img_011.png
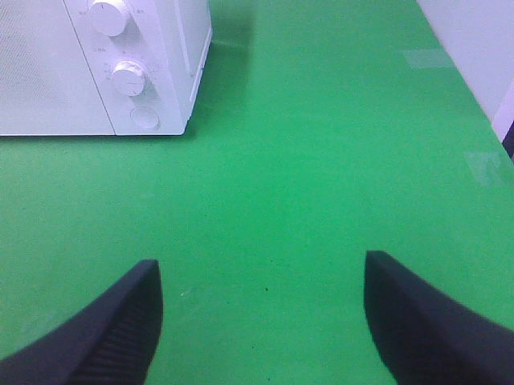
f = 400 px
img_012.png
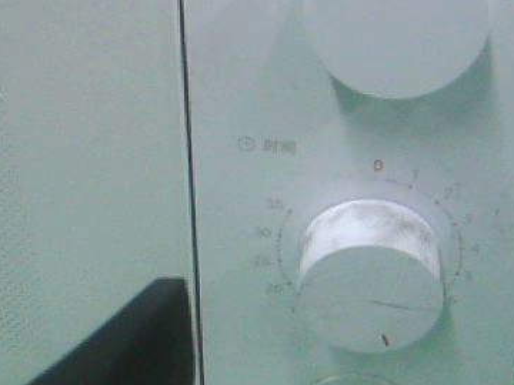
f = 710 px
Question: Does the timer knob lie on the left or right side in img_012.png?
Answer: right

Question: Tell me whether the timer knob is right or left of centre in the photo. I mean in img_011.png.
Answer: left

